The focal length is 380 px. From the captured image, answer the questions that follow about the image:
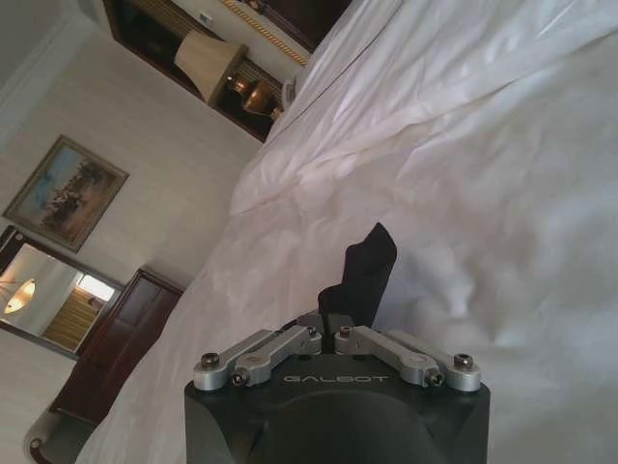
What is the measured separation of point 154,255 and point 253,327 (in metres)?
3.107

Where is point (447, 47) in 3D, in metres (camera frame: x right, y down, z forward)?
(0.131, -0.173, 0.346)

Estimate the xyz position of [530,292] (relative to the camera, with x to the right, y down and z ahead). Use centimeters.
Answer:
(10.7, 2.7, 17.9)

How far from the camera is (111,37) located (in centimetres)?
329.9

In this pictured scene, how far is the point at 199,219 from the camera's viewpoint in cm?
350.2

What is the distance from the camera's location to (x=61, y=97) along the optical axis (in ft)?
10.386

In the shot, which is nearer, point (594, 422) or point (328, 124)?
point (594, 422)

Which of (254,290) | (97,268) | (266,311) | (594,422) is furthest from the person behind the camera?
(97,268)

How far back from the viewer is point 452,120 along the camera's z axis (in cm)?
34.9

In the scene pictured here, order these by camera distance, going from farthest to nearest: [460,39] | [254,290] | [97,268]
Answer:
[97,268]
[254,290]
[460,39]

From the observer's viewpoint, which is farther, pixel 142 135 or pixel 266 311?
pixel 142 135

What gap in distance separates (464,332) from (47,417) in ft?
10.851

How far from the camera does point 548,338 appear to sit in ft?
0.521

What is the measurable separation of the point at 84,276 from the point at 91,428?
1189 millimetres

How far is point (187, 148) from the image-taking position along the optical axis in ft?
11.443

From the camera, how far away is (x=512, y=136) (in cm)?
25.4

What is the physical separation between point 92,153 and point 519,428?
3.709m

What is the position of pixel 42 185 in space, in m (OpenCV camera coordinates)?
(-2.174, -0.414, 3.100)

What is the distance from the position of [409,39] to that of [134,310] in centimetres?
294.5

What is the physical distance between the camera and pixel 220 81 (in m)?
2.241

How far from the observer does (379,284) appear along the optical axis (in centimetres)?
22.2

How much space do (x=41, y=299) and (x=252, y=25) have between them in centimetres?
268.5

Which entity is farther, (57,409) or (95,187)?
(95,187)
